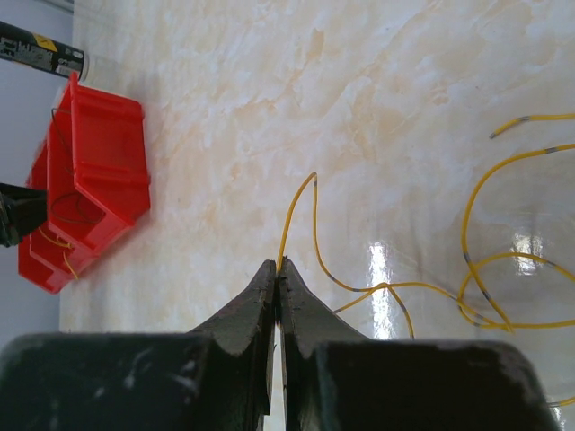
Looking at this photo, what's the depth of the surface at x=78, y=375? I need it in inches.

about 1.2 in

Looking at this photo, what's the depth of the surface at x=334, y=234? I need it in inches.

about 8.3 in

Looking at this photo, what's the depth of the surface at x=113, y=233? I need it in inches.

about 15.4 in

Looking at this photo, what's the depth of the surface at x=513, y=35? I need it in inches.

about 5.8 in

